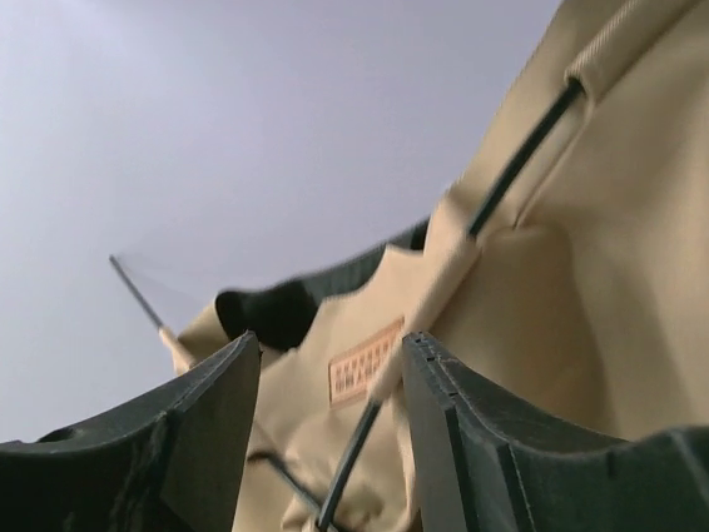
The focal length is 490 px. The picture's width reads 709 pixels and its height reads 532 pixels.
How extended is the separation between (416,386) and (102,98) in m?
0.680

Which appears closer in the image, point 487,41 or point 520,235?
point 520,235

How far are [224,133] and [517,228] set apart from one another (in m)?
0.476

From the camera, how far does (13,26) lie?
0.676 meters

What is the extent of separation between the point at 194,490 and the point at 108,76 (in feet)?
2.271

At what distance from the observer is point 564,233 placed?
21.8 centimetres

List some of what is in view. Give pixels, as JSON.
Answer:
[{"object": "black pole", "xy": [350, 456]}, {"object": "label", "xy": [367, 361]}]

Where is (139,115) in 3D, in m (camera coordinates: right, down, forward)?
(-0.274, -0.191, 0.622)

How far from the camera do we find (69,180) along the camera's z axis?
606mm

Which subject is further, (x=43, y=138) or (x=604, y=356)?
(x=43, y=138)

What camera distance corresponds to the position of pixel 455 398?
0.091 meters

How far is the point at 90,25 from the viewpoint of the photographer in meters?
0.667

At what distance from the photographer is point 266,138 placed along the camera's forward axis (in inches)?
23.46

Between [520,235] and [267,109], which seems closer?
[520,235]

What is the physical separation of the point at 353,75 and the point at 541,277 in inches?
18.40

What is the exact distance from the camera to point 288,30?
637mm

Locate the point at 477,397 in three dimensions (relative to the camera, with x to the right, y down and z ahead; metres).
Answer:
(0.023, 0.025, 0.092)

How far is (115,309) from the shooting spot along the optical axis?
0.555m
